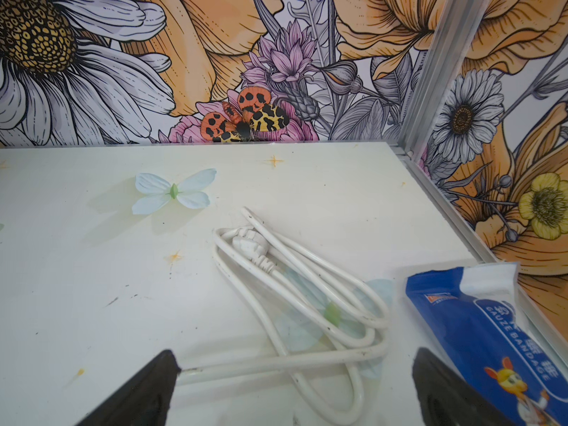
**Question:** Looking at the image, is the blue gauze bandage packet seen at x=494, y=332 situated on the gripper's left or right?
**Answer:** right

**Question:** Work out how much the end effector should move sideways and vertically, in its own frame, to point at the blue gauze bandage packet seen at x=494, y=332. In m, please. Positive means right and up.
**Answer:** (0.138, -0.050)

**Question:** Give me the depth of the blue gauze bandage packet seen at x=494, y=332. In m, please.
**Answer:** 0.165

